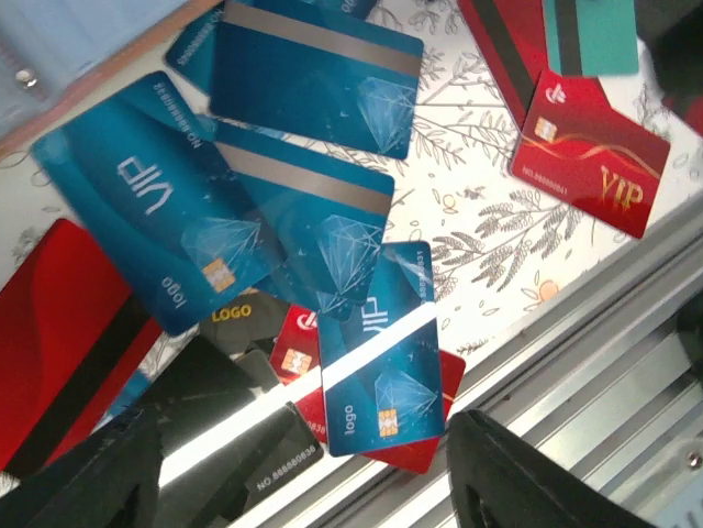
(1) Quick question: the red VIP card at (x=588, y=165) or the blue VIP card at (x=148, y=209), which is closer to the gripper's fingertips?
Solution: blue VIP card
(2) Is it the aluminium rail at (x=599, y=330) or the black card at (x=236, y=374) that is closer to the gripper's fingertips?
Solution: black card
